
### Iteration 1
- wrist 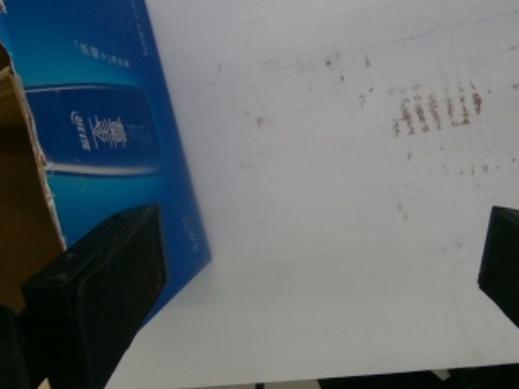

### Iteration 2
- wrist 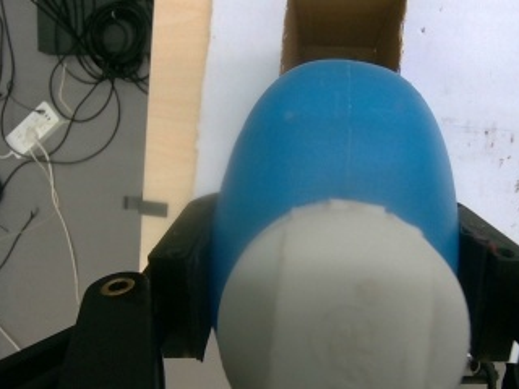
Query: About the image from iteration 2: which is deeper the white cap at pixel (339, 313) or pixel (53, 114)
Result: Pixel (53, 114)

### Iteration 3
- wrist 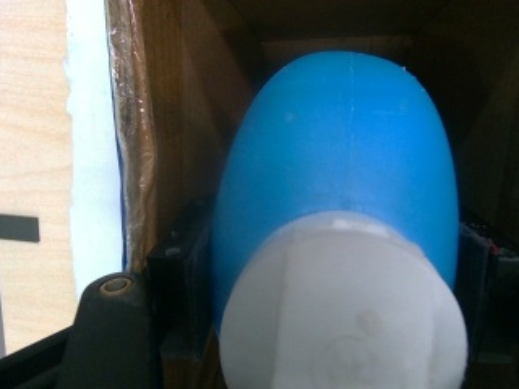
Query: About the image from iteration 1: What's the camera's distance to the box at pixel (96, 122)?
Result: Approximately 21.9 centimetres
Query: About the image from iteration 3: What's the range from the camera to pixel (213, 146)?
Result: Approximately 11.5 centimetres
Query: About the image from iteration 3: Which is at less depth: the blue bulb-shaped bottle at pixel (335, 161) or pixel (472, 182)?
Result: The blue bulb-shaped bottle at pixel (335, 161)
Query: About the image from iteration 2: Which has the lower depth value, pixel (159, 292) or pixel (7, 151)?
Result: Pixel (159, 292)
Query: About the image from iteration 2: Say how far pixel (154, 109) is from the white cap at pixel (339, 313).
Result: Approximately 50.9 centimetres
